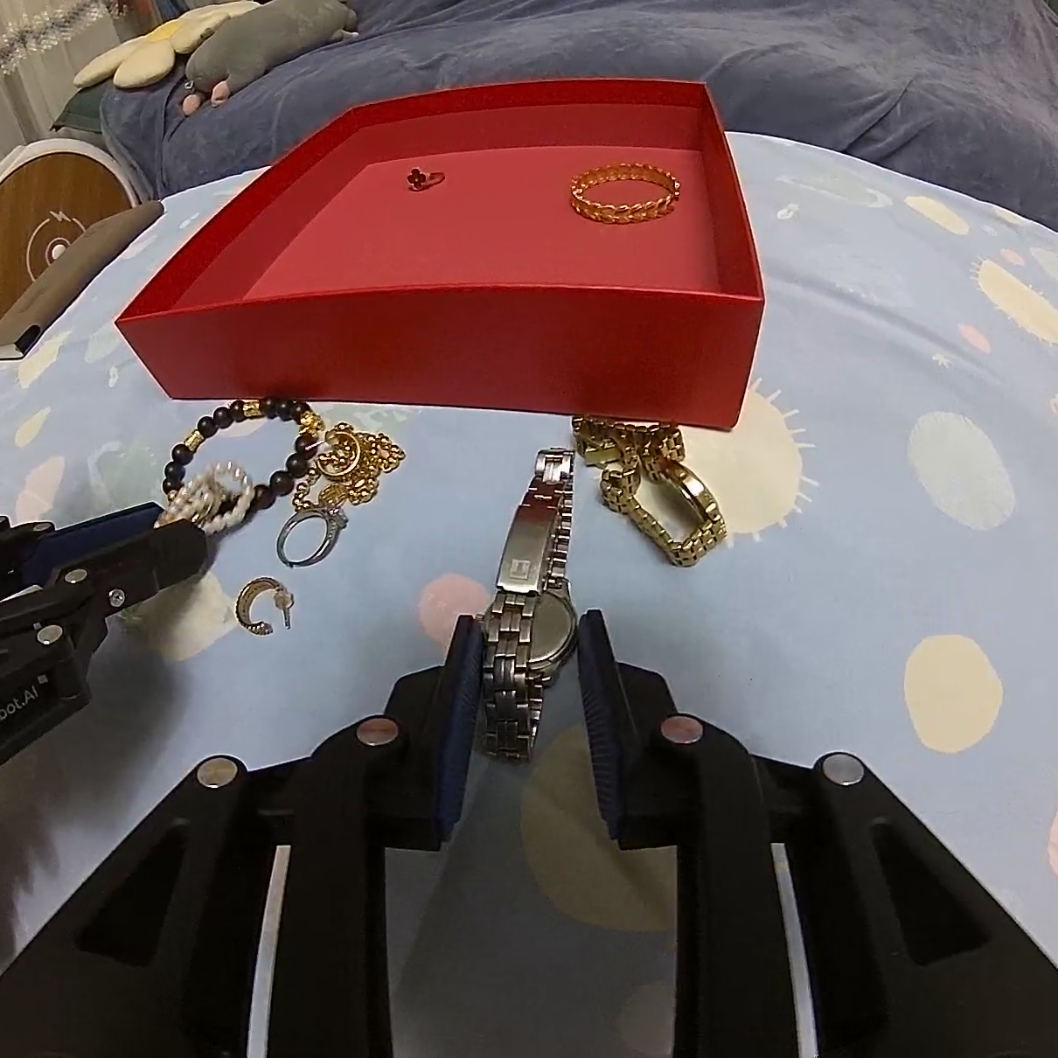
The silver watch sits 12.2 cm from the camera.
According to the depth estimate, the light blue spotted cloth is 11.8 cm from the camera.
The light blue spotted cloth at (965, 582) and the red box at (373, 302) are 19.3 cm apart.
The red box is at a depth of 14.4 cm.
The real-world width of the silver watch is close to 2.0 cm.
